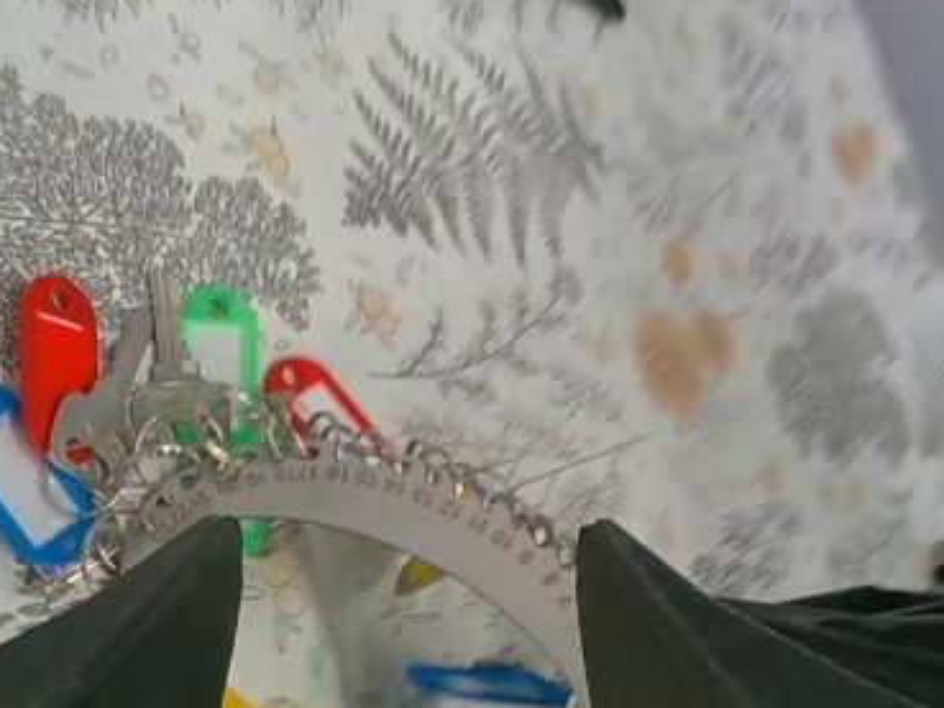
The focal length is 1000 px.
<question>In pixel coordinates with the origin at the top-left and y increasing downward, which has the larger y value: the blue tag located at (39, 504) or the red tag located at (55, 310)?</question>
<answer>the blue tag</answer>
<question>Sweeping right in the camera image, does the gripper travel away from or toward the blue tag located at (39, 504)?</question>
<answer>away from</answer>
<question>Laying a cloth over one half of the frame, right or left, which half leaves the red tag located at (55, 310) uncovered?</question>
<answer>right</answer>
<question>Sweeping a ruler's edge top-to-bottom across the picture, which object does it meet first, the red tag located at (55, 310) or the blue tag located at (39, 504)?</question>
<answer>the red tag</answer>
